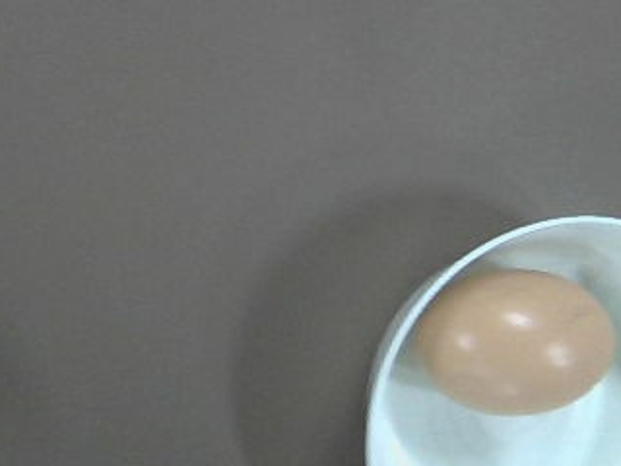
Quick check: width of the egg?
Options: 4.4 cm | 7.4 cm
4.4 cm
